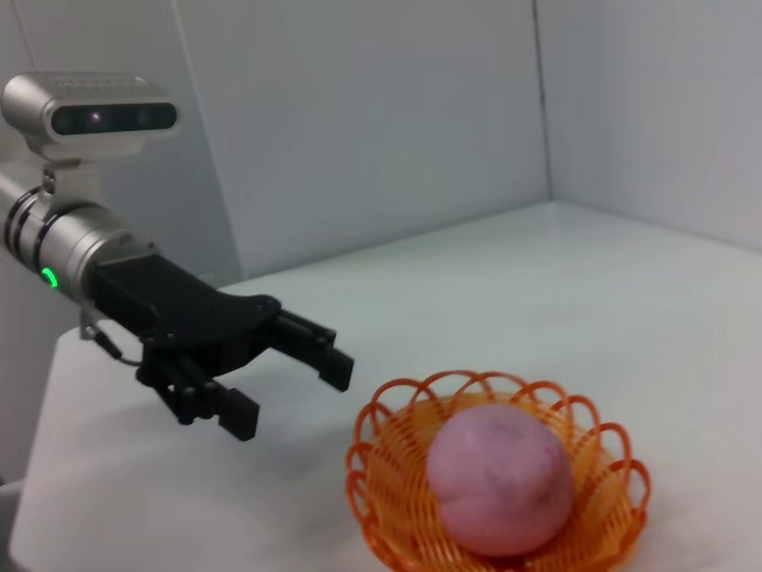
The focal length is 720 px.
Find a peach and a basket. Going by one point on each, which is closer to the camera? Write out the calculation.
Peach: pixel (498, 479), depth ≈ 29.8 cm
Basket: pixel (393, 477), depth ≈ 35.7 cm
Depths: 29.8 < 35.7
Answer: peach
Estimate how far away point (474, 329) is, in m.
0.567
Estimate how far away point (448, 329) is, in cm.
57.6
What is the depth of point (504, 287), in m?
0.644
